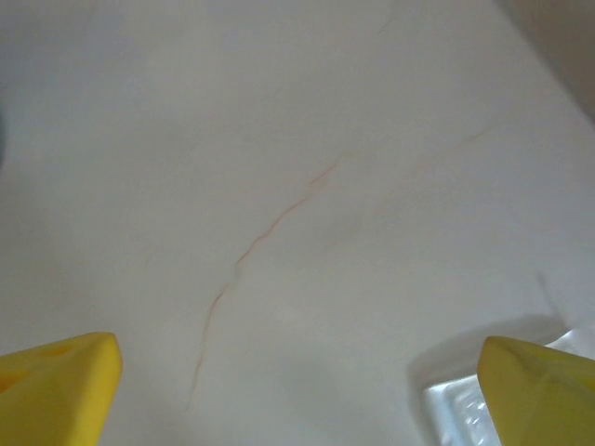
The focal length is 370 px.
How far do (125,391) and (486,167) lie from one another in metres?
0.27

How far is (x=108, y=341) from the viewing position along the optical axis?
0.09 meters

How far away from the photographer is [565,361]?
0.08 meters

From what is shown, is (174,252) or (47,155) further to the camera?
(47,155)

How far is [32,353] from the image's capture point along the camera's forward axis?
7.8 cm

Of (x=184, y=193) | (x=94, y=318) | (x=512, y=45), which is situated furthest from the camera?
(x=512, y=45)

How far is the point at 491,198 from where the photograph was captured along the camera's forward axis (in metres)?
0.24

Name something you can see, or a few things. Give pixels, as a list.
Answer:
- clear ridged plastic tray (465, 413)

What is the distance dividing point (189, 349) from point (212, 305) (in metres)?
0.03

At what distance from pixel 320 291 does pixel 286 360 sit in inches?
1.72

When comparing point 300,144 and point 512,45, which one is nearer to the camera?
point 300,144

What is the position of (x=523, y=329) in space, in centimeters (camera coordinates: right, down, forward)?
(13.2, 6.1, 20.9)

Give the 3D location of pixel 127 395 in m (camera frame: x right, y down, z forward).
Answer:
(-0.093, 0.096, 0.202)

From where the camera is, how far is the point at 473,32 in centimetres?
29.3

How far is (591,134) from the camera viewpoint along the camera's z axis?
0.837ft

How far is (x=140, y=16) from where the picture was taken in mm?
311

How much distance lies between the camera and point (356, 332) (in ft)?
0.69
